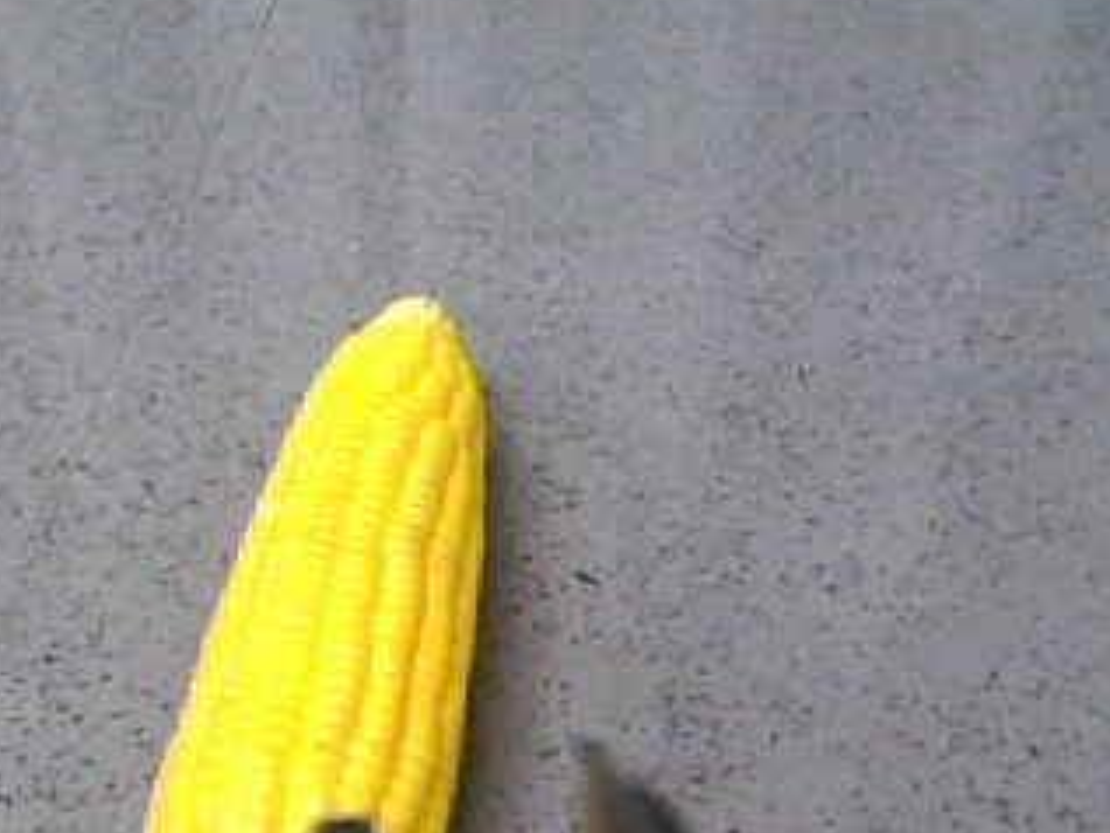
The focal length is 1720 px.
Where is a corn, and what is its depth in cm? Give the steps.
Position in the image: (323, 705)
Opposite edges: (218, 606), (467, 663)
Apparent span = √((467 - 218)² + (663 - 606)²) = 255 px
Actual span ≈ 4.7 cm
Depth = focal length · actual span / apparent span = 1720 · 4.7 / 255 = 31.7 cm
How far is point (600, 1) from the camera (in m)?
0.62
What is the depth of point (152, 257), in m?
0.48
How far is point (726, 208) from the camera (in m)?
0.51
